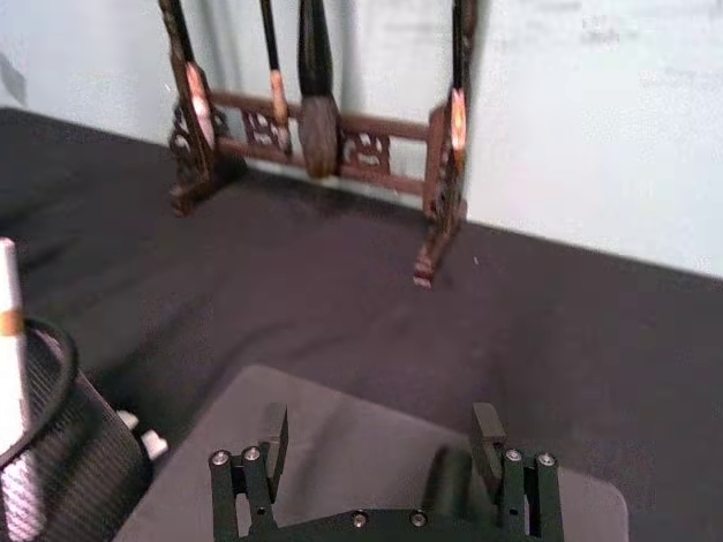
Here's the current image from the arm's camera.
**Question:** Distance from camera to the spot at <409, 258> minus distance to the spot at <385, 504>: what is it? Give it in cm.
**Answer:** 14.9cm

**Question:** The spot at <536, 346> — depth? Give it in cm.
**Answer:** 30.3cm

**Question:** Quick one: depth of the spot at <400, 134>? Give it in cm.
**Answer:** 33.7cm

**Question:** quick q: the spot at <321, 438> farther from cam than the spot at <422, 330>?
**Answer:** No

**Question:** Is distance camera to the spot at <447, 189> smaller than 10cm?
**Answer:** No

